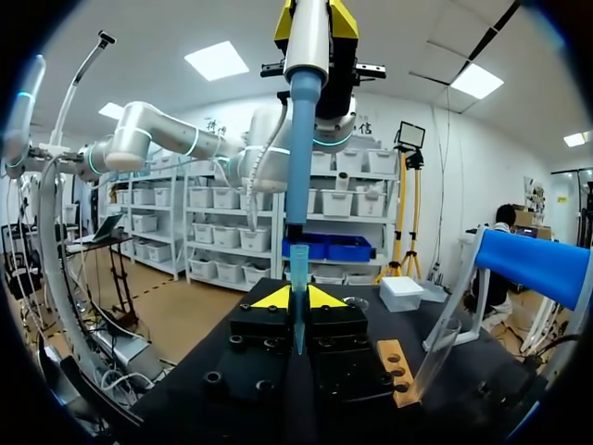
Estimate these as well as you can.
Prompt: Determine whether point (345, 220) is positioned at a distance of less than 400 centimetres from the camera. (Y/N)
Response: Y

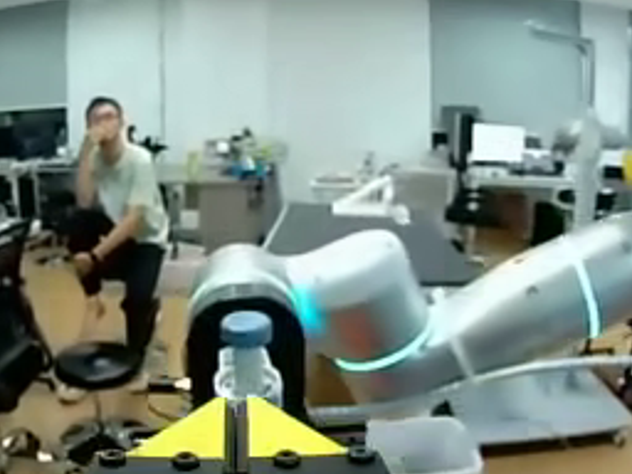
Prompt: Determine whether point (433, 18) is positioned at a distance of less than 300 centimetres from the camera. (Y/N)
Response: N

